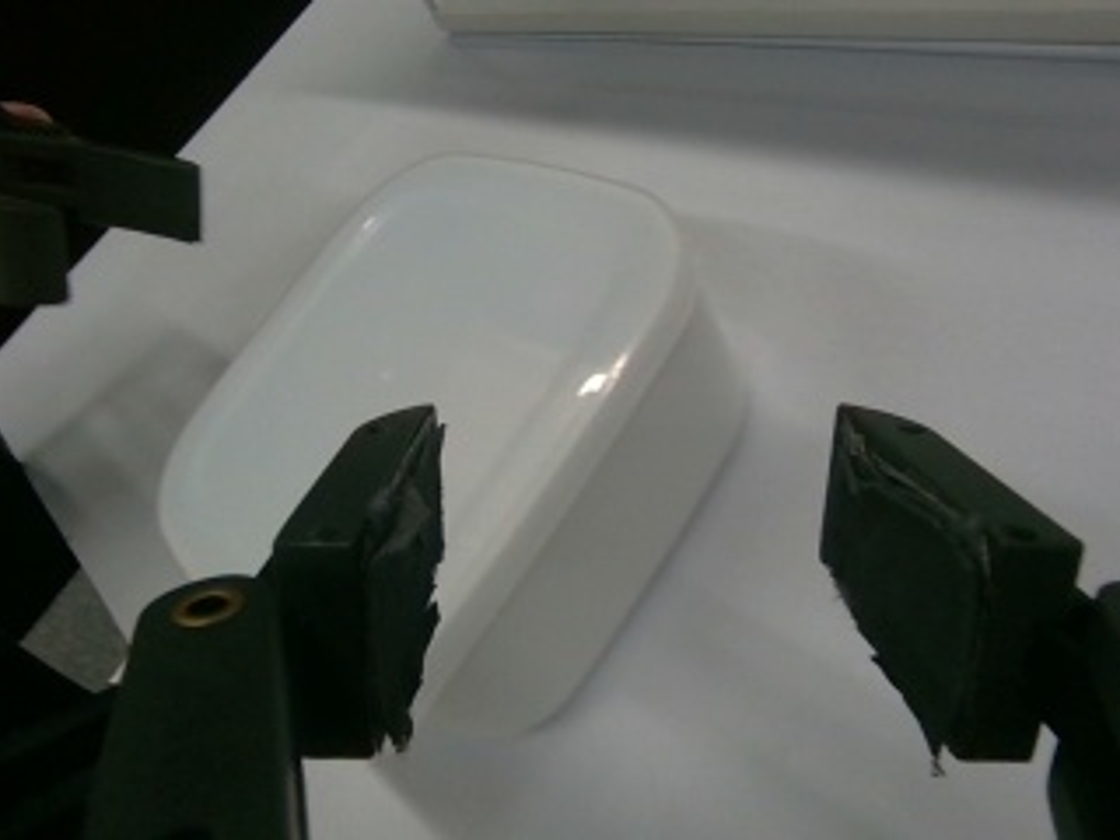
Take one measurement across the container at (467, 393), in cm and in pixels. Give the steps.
Physical size: about 12.1 cm
Opposite edges: (288, 297), (667, 555)
Size in pixels = sqrt((667 - 288)^2 + (555 - 297)^2) = 458 px
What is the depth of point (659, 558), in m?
0.190
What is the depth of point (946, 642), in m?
0.073
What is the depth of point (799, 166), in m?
0.233
